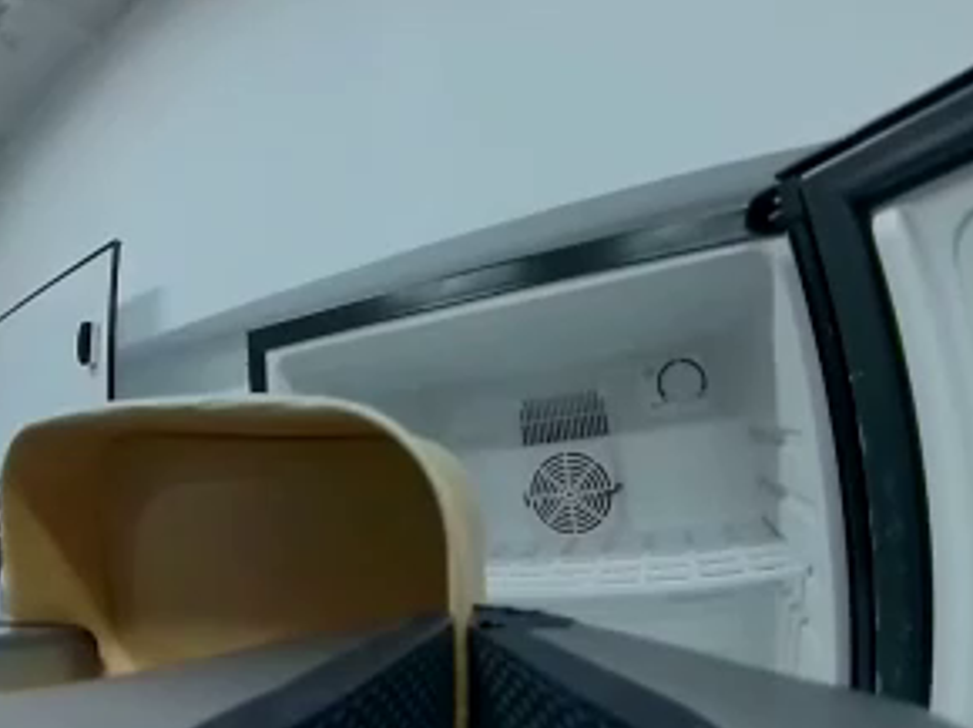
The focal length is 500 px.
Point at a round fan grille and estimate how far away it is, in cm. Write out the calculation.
Pixel: (568, 491)
Edge pixels: (542, 463), (602, 523)
Size in the image = sqrt((602 - 542)^2 + (523 - 463)^2) = 85 px
True size: about 8.2 cm
Depth = focal length * true size / size in the image = 500 * 8.2 / 85 = 48.2 cm
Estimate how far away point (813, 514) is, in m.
0.251
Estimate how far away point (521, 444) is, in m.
0.515
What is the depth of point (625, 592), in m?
0.315
